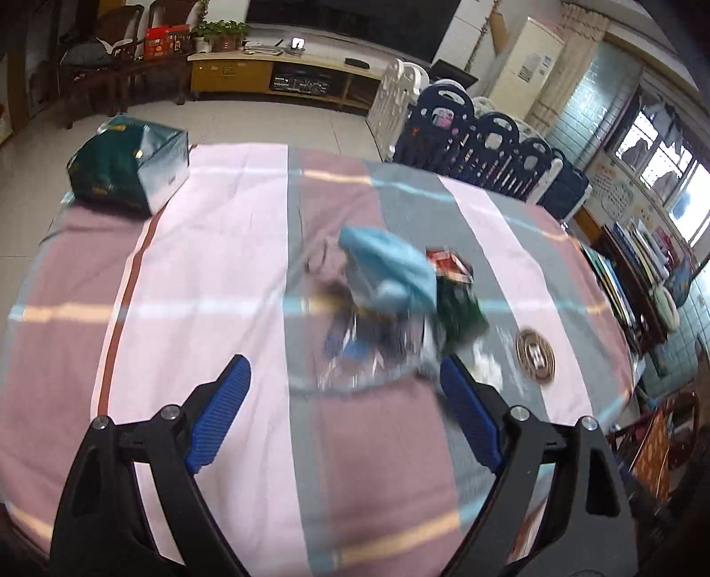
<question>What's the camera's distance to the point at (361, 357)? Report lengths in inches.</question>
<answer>about 8.4 inches</answer>
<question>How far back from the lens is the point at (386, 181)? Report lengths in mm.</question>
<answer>about 392 millimetres</answer>
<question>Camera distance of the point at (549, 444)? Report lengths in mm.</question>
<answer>about 53 millimetres</answer>
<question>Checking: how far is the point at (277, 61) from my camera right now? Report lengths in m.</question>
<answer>about 1.431 metres</answer>
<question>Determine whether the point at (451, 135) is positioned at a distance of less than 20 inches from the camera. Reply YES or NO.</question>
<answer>NO</answer>
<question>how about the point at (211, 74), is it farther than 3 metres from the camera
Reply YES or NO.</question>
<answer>NO</answer>
